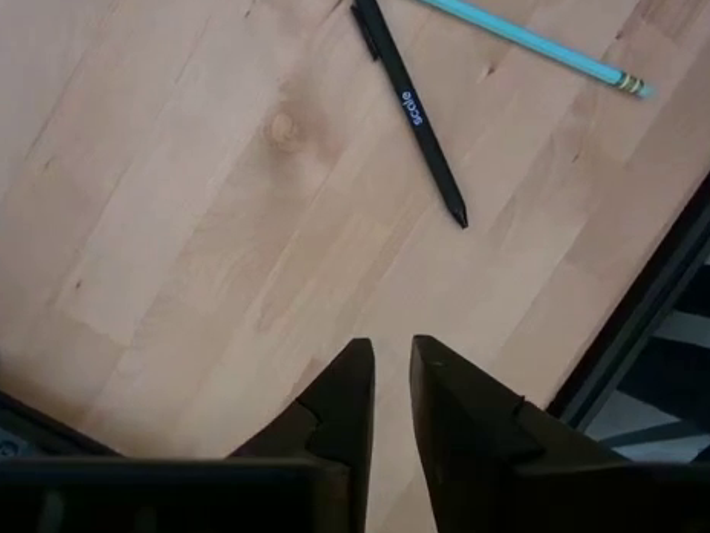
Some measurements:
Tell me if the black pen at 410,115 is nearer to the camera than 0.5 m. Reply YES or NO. YES
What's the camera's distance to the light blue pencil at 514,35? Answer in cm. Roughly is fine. roughly 27 cm
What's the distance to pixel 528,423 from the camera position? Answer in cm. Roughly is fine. roughly 7 cm
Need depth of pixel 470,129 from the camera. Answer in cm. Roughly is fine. roughly 28 cm
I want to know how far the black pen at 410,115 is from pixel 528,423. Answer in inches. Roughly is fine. roughly 9 in
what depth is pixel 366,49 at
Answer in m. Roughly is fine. roughly 0.27 m
